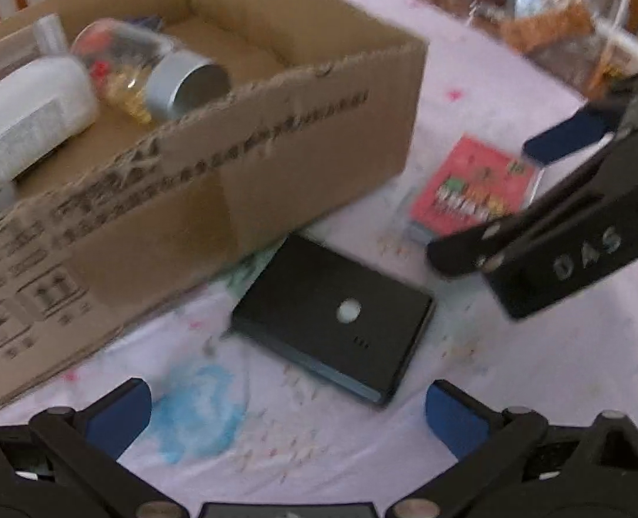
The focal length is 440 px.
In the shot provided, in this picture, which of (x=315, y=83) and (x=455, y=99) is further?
(x=455, y=99)

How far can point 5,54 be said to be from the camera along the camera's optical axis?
208 mm

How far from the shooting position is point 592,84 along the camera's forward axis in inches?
11.58

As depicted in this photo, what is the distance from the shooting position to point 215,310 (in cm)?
16.8

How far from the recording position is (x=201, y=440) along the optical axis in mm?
138

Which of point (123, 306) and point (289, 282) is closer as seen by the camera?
point (123, 306)

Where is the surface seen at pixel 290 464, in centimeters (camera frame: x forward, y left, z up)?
(13.5, 0.9, -6.9)

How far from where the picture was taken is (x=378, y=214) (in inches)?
7.96

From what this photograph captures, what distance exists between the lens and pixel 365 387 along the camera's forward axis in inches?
5.71

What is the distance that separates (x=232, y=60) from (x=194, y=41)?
50 mm

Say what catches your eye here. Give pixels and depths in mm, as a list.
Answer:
- cardboard box (199,215): 141 mm
- grey lid (158,73): 174 mm
- white bottle (10,127): 159 mm
- red label (474,185): 203 mm

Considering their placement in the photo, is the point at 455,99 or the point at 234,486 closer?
the point at 234,486

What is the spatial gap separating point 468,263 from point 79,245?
0.139m

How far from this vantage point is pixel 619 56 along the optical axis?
30.9cm

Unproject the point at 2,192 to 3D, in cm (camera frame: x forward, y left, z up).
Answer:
(13.2, 11.8, 2.7)

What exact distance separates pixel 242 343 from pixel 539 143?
190 mm

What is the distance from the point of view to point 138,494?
0.198 ft

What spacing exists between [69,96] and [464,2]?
0.412 metres
